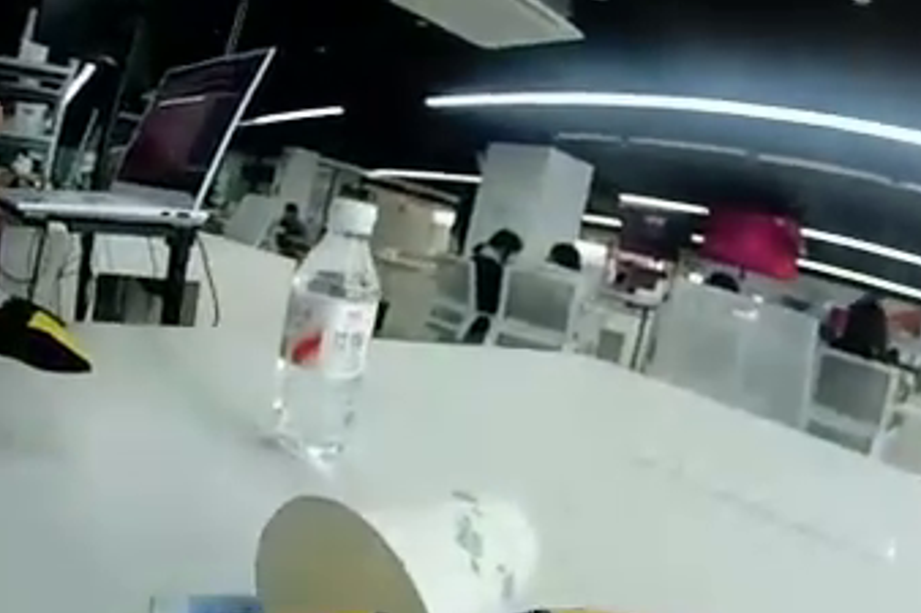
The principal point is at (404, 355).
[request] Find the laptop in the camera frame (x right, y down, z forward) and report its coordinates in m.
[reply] [-0.391, -0.378, 0.742]
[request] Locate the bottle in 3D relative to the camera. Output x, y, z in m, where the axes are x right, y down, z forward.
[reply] [-0.079, -0.042, 0.368]
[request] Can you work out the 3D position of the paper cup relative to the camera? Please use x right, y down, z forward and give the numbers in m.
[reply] [-0.004, 0.060, 0.160]
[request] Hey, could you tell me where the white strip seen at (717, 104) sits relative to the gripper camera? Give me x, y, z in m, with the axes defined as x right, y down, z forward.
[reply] [1.978, -1.932, 3.810]
